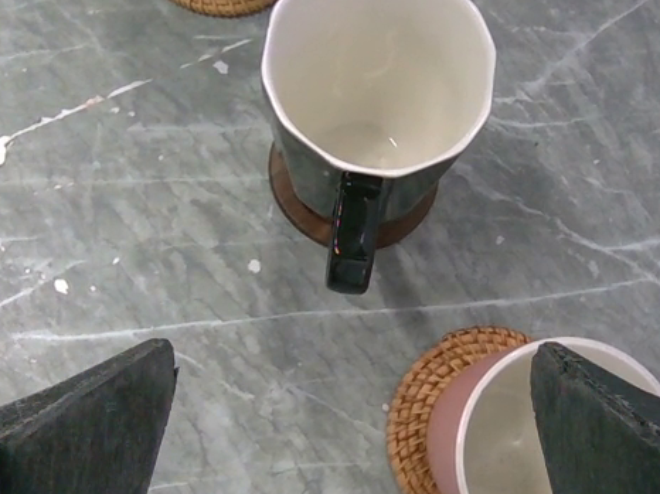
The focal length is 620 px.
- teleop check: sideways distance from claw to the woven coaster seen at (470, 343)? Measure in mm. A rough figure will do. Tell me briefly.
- My estimate is 55 millimeters right.
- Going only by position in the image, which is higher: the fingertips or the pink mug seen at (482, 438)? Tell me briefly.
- In the image, the fingertips appear higher than the pink mug seen at (482, 438).
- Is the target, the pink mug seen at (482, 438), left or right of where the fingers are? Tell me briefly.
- right
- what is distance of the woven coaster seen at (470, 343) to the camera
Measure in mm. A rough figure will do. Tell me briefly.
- The camera is 317 millimeters from the woven coaster seen at (470, 343).
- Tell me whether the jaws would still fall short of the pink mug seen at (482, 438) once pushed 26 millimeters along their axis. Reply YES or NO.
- YES.
